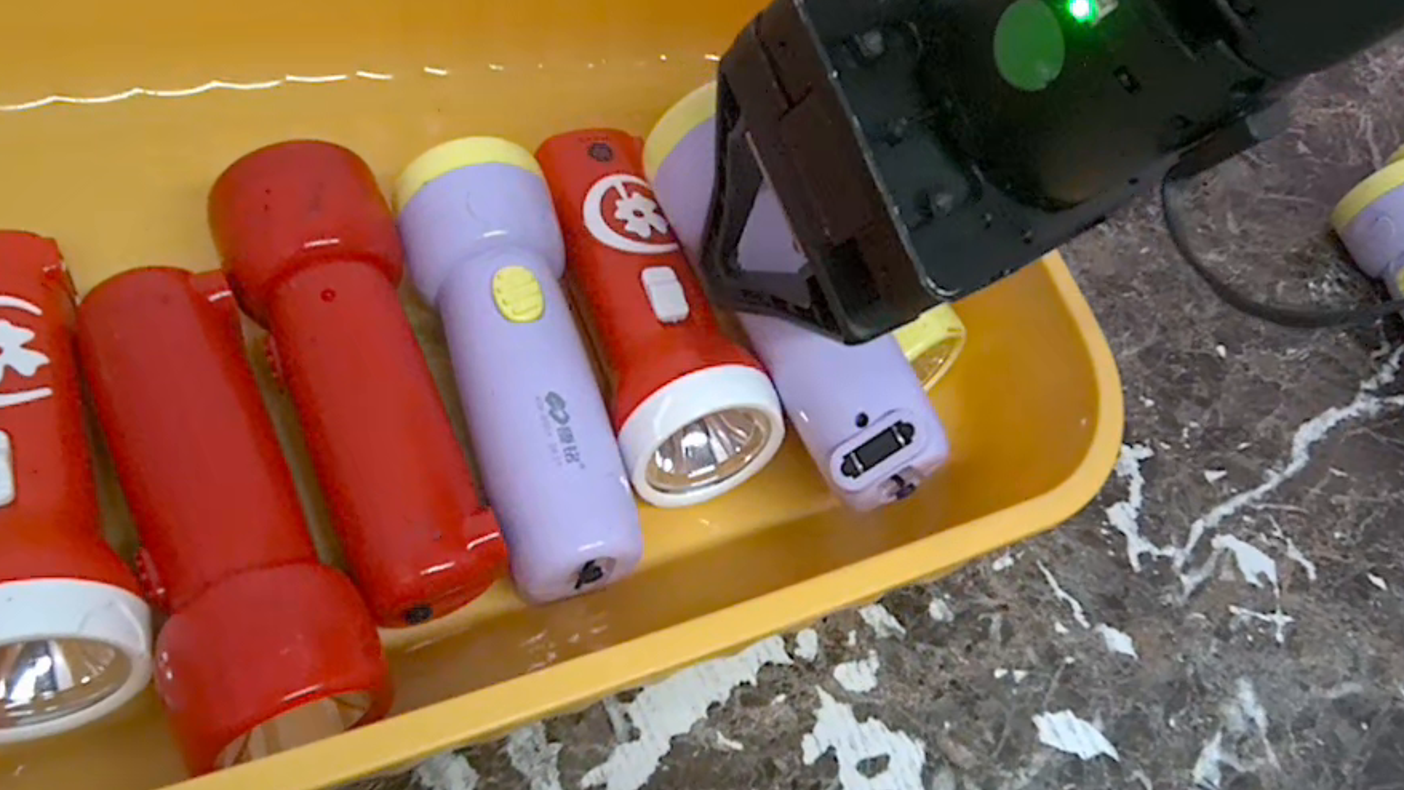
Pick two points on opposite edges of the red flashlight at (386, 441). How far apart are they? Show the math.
True span ≈ 12.3 cm
Endpoints: (272, 146), (452, 610)
Span in the image = √((452 − 272)² + (610 − 146)²) = 498 px
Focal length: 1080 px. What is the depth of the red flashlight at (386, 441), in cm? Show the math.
Depth = focal length × true span / span in the image = 1080 × 12.3 / 498 = 26.7 cm
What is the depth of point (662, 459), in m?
0.30
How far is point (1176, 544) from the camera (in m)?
0.37
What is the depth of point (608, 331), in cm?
30.9
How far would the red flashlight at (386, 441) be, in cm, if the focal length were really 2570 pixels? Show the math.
Depth = focal length × true span / span in the image = 2570 × 12.3 / 498 = 63.5 cm
